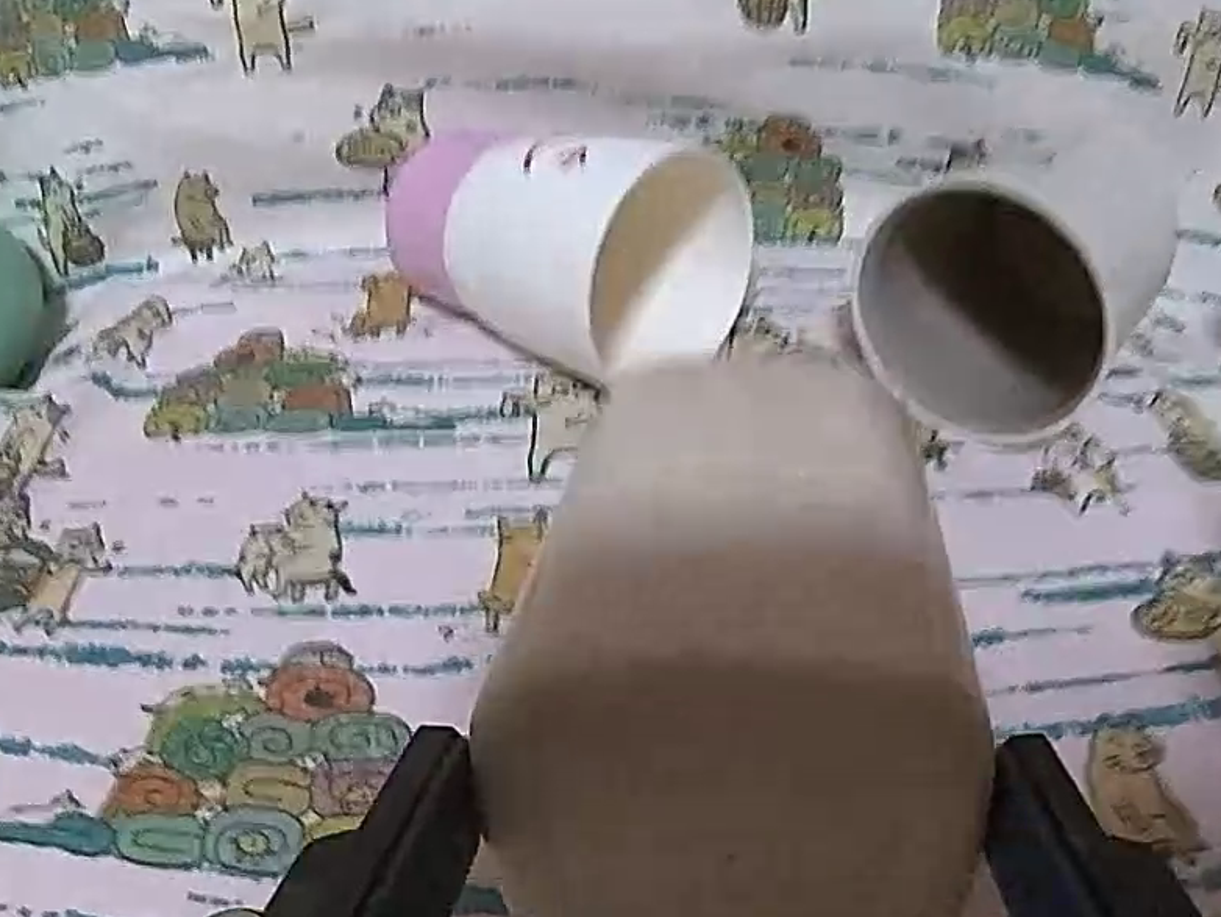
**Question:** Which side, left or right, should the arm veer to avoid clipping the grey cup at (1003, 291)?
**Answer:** left

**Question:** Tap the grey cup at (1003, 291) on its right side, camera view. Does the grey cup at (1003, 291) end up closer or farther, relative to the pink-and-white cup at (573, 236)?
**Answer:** closer

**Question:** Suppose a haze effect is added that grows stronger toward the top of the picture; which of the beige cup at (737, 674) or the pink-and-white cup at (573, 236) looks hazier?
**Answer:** the pink-and-white cup

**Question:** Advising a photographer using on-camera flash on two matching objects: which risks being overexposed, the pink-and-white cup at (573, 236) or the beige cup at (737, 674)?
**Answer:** the beige cup

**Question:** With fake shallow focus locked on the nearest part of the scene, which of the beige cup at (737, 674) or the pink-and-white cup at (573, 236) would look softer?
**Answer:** the pink-and-white cup

